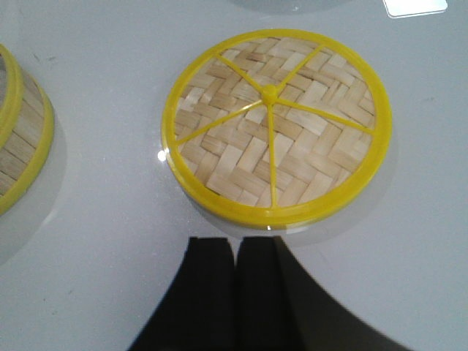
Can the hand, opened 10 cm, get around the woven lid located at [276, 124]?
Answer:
no
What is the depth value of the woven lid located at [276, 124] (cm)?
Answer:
about 32.2 cm
